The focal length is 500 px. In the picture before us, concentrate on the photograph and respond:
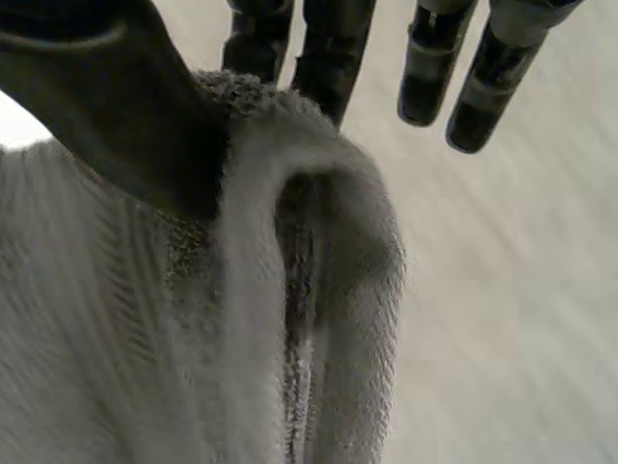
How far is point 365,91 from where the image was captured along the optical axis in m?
0.632

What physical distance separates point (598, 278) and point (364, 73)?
358 millimetres

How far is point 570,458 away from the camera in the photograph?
0.591m

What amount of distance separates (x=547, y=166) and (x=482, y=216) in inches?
3.46

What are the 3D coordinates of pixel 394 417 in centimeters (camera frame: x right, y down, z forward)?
(11.1, 24.0, 64.2)

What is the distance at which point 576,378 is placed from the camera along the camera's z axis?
0.586 meters

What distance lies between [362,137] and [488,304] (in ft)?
0.833

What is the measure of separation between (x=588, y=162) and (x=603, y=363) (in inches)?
8.90

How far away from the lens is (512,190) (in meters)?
0.593

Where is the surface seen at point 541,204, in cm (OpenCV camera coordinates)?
(26.3, -3.1, 58.6)

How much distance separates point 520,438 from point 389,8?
54.1 cm

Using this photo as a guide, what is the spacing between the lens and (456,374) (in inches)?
24.41

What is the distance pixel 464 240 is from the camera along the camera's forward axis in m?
0.609

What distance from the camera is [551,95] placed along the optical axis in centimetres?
57.7

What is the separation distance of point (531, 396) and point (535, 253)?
0.558 feet

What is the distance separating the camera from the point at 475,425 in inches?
24.31

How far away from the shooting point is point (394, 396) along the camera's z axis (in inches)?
25.23

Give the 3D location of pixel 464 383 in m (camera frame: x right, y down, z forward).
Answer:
(0.190, 0.187, 0.618)
